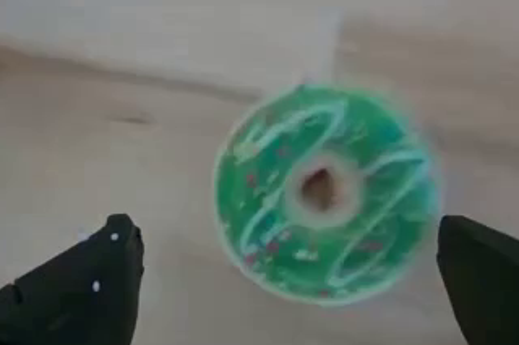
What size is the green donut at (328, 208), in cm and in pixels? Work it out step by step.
Real size ≈ 4.7 cm
Opposite edges: (216, 195), (438, 195)
Apparent size = 438 - 216 = 222 px
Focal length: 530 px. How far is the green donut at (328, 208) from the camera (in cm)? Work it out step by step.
Depth = focal length · real size / apparent size = 530 · 4.7 / 222 = 11.2 cm
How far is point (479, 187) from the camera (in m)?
0.122
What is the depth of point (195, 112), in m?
0.137
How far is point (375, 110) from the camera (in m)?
0.111
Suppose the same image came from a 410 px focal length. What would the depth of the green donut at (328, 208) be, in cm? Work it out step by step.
Depth = focal length · real size / apparent size = 410 · 4.7 / 222 = 8.7 cm
